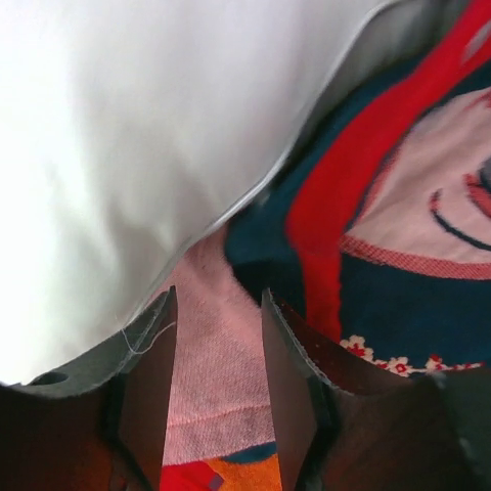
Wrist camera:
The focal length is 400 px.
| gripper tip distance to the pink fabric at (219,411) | 95 mm |
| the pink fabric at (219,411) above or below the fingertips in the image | below |
